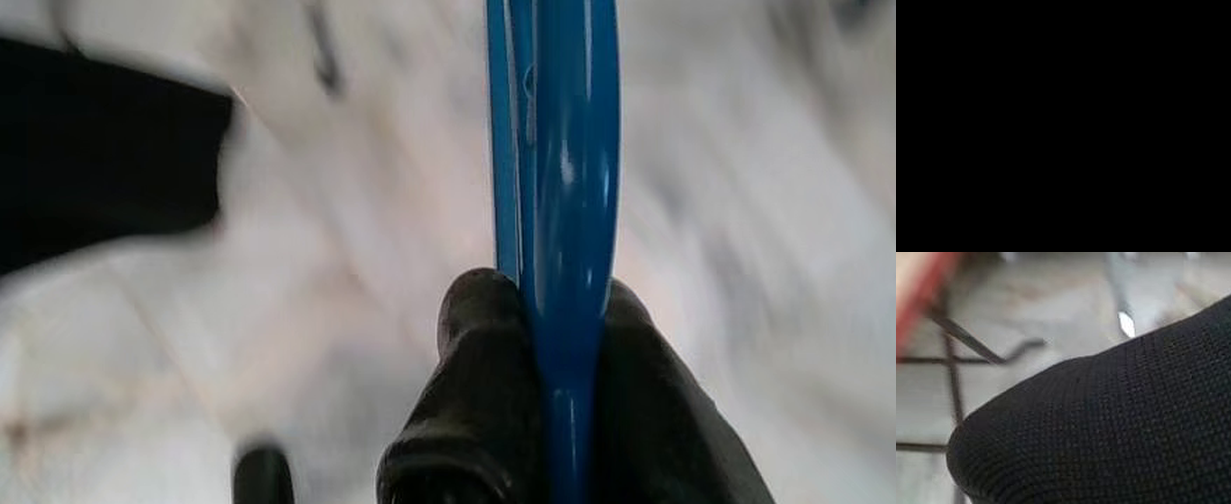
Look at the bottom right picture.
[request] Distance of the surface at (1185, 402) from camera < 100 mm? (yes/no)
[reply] Yes.
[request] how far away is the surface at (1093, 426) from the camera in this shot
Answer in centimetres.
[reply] About 6.4 cm from the camera.
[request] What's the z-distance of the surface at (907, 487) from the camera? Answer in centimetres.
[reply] It's about 104.2 cm away.
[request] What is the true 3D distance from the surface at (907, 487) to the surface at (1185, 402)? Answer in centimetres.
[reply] Around 106.9 cm, point to point.
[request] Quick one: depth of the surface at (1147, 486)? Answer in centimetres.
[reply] Its depth is about 5.8 cm.
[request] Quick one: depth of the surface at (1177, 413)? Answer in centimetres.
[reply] Roughly 6.2 cm from the viewpoint.
